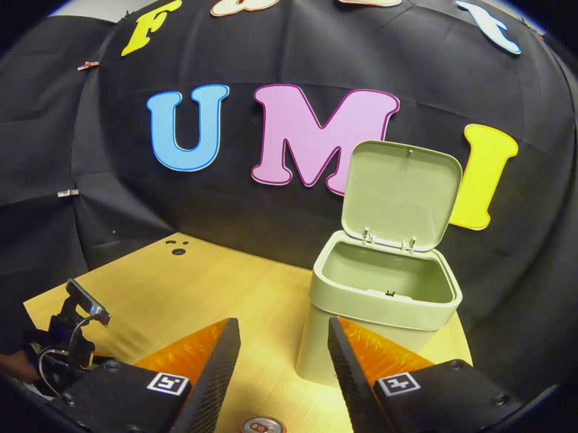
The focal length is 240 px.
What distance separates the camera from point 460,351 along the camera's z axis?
36.1 cm

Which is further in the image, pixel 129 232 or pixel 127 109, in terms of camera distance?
pixel 129 232

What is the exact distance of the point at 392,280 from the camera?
1.384ft

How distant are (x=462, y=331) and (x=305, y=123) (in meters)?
0.741

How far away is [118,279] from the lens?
542 millimetres

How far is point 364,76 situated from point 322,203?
1.231 feet

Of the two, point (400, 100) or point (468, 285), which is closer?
point (400, 100)

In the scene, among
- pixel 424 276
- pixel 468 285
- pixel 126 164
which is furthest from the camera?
pixel 126 164

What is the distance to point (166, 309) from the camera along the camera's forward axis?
18.78 inches

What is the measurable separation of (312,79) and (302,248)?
1.729 feet

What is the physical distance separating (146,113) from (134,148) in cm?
16.0

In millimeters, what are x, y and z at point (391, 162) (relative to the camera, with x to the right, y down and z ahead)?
(162, -99, 343)

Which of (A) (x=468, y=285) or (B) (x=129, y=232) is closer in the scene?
(A) (x=468, y=285)

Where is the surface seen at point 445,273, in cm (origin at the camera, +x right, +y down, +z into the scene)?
(23.2, 9.5, 28.6)

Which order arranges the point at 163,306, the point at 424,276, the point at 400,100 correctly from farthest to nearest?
the point at 163,306 → the point at 400,100 → the point at 424,276

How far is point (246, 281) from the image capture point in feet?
2.119

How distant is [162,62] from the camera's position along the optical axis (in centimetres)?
52.3

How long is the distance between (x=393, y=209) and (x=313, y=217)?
0.926 feet

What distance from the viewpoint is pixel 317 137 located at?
528 mm

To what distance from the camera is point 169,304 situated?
49.5 centimetres

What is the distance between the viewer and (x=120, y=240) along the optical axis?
0.834 m

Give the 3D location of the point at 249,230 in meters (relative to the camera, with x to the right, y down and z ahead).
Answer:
(-0.125, 0.050, 0.740)

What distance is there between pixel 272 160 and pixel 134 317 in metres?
0.562
